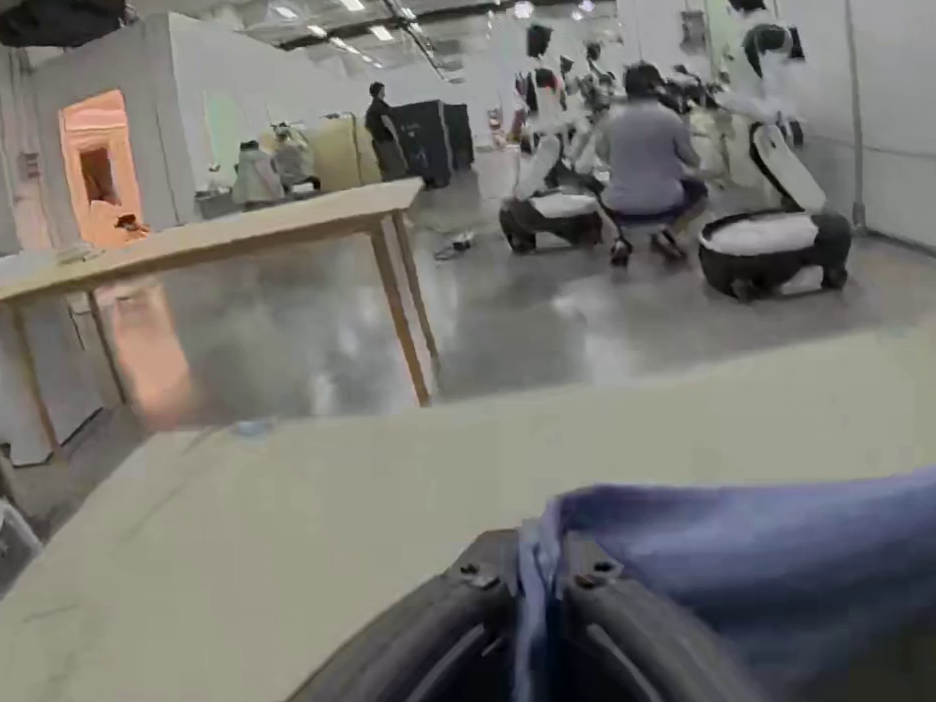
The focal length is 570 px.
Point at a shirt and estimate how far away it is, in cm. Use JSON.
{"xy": [646, 145], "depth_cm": 292.5}
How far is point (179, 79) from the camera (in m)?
5.490
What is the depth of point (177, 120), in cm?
555.9
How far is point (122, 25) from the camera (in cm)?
526.9
